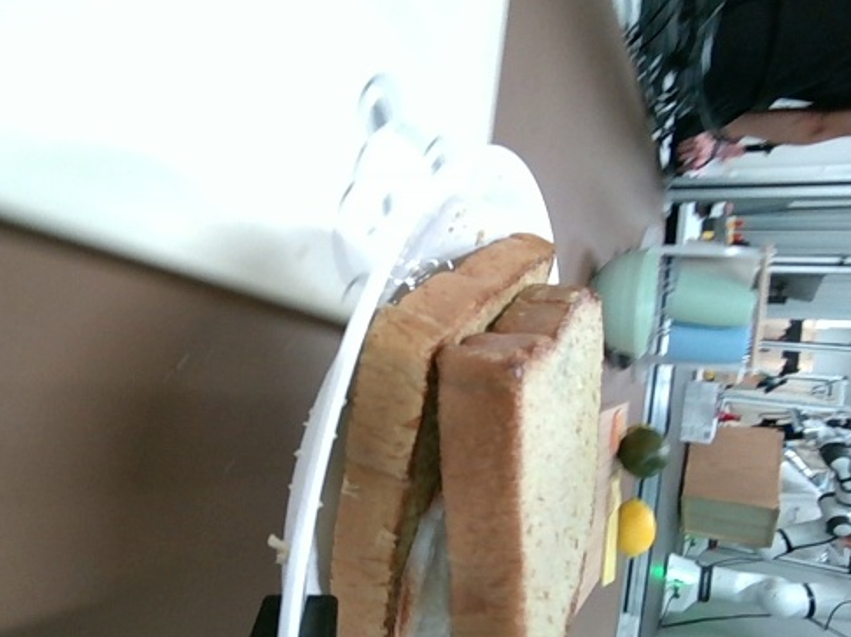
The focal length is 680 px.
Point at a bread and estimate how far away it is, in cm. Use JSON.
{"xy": [389, 489], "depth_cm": 14.9}
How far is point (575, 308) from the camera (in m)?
0.19
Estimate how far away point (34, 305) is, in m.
0.17
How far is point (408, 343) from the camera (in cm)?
13.9
